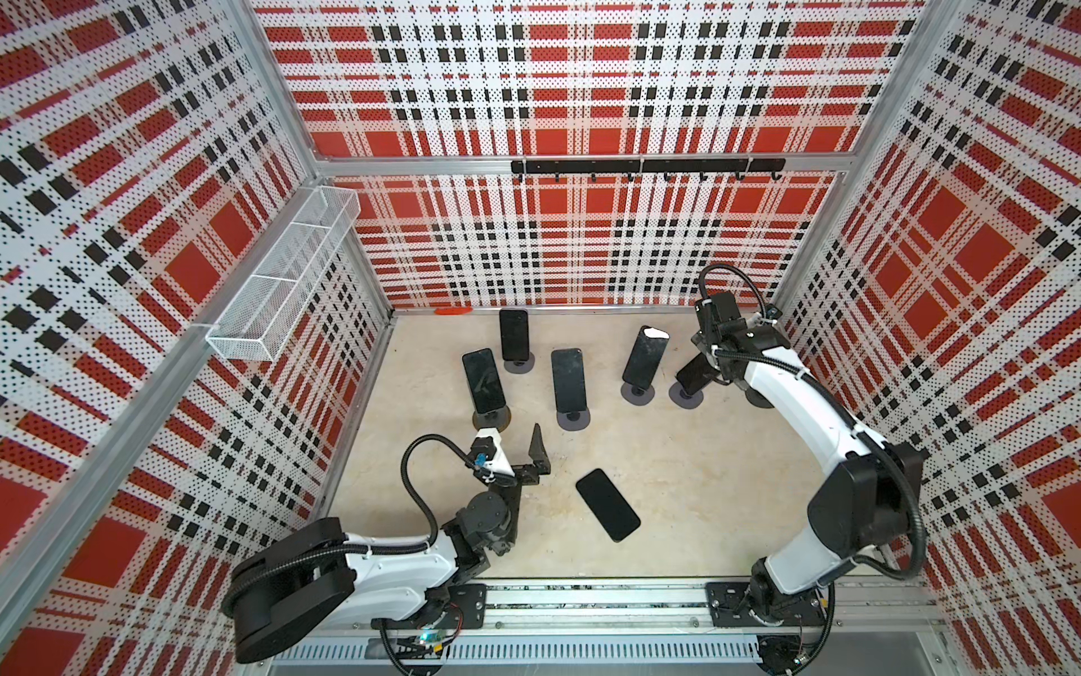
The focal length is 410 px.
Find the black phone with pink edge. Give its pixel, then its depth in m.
(647, 352), 0.970 m
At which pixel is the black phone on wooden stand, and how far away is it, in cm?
(487, 392), 92.5 cm
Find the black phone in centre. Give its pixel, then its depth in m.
(569, 384), 0.938 m
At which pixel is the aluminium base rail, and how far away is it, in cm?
(641, 622), 74.0 cm
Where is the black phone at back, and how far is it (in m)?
(514, 324), 1.011 m
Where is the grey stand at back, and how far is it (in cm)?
(518, 366), 110.5 cm
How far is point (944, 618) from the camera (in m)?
0.734
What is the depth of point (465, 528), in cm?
57.9
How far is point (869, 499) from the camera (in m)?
0.439
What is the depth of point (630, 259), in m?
1.170
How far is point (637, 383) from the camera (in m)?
0.984
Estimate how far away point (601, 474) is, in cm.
90.7
